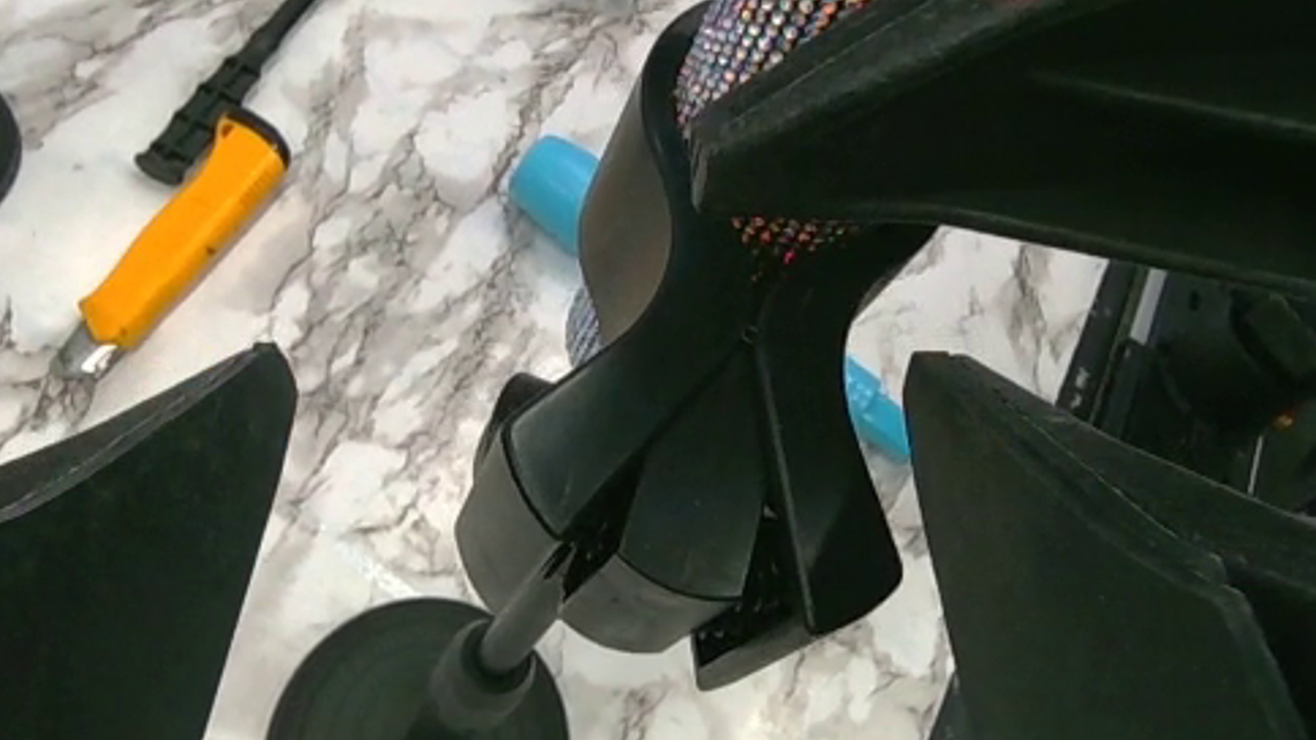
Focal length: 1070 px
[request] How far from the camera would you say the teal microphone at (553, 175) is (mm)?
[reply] 503 millimeters
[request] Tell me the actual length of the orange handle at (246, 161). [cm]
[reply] 12.3 centimeters
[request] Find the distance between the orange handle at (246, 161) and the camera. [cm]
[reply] 48.1 centimeters
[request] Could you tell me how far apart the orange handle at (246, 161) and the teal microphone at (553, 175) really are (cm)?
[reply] 13.9 centimeters
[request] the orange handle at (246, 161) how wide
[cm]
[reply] 3.0 centimeters
